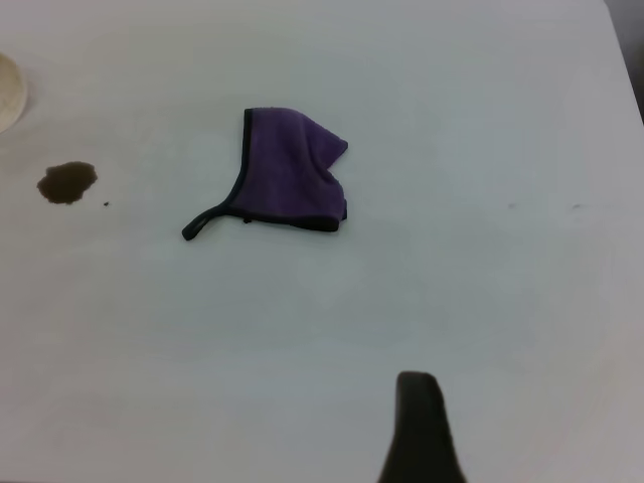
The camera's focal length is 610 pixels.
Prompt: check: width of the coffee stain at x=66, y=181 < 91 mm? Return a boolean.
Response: True

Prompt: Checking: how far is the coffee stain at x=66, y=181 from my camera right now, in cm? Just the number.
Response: 58.5

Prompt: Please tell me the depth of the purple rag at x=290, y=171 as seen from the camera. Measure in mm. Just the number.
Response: 583

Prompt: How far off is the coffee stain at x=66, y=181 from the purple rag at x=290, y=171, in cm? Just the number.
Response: 21.2

